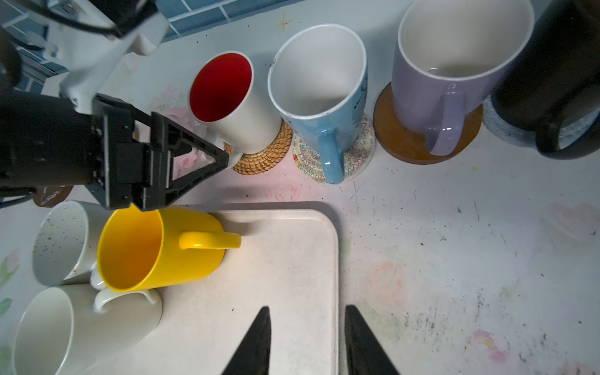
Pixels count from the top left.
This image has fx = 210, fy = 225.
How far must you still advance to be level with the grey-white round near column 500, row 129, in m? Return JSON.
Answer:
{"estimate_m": 0.162}
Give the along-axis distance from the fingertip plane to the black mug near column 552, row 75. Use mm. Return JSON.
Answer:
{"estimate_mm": 122}
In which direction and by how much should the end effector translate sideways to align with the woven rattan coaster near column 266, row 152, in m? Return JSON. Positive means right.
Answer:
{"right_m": -0.054}
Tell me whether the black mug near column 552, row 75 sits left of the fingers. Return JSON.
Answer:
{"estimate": false}
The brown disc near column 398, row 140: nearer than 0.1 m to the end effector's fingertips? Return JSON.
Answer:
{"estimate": false}
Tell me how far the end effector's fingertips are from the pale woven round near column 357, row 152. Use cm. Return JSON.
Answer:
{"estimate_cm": 19.9}
